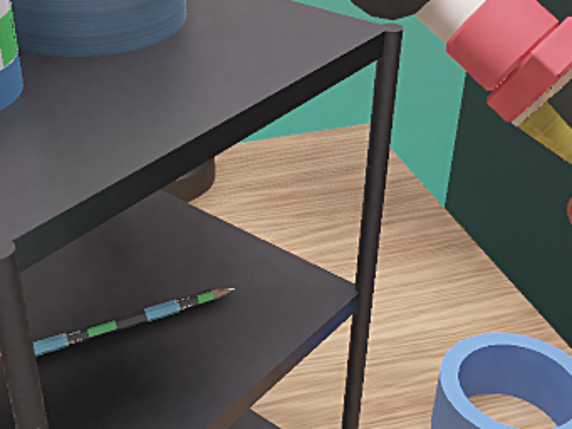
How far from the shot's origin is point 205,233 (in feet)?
1.64

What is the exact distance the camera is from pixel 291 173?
0.87 metres

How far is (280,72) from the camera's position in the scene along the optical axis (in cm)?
33.7

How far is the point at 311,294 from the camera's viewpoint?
45.7cm

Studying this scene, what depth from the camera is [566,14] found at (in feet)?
2.62

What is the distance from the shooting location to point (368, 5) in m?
0.63
